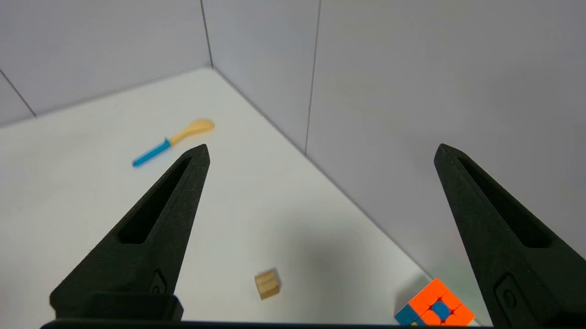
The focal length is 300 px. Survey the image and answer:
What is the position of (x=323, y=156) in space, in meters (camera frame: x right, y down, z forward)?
(0.051, -0.022, 0.538)

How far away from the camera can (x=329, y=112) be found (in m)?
0.467

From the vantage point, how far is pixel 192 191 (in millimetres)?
108

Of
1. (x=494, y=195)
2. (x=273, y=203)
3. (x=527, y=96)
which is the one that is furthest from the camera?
(x=273, y=203)

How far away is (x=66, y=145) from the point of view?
57.3 centimetres

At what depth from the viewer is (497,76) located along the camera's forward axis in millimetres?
254

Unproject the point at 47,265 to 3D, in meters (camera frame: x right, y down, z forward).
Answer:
(-0.347, 0.136, 0.414)

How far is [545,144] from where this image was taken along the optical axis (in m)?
0.247

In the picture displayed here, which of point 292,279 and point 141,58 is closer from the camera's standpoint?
point 292,279

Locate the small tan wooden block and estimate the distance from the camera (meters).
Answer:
(267, 283), 0.414 meters

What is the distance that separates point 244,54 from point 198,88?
0.599 feet

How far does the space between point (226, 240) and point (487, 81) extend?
39.0 centimetres

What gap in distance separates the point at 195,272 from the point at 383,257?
280 millimetres

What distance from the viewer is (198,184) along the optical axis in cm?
11.6

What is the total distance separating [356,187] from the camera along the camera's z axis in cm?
49.7

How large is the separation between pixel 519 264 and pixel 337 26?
0.366 meters

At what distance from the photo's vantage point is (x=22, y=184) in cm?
50.4

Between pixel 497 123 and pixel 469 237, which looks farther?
pixel 497 123
